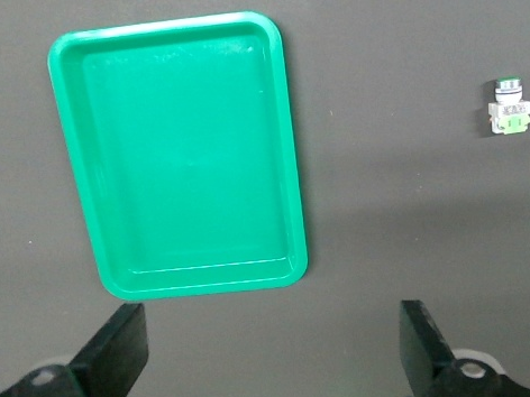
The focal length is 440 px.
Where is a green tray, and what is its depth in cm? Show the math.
Location: (175, 116)
Endpoints: (161, 21), (194, 294)
Size in pixels = sqrt((194 - 161)^2 + (294 - 21)^2) = 275 px
True size: about 33.1 cm
Depth = focal length * true size / size in pixels = 440 * 33.1 / 275 = 53.0 cm
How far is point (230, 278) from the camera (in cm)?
55.1
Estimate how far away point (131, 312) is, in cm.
14.1
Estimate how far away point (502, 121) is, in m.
0.492
